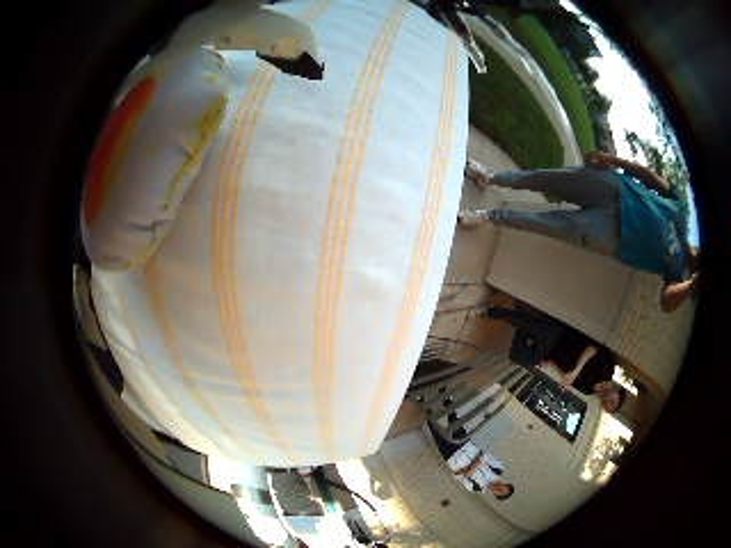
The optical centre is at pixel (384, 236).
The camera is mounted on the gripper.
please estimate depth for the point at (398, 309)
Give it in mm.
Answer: approximately 130 millimetres
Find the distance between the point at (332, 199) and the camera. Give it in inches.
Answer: approximately 3.6 inches
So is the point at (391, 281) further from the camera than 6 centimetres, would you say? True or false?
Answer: true
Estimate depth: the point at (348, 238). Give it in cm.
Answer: approximately 10.0 centimetres
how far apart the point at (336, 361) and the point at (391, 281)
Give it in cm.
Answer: approximately 7.8 centimetres
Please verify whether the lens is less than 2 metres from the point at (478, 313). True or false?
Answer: true
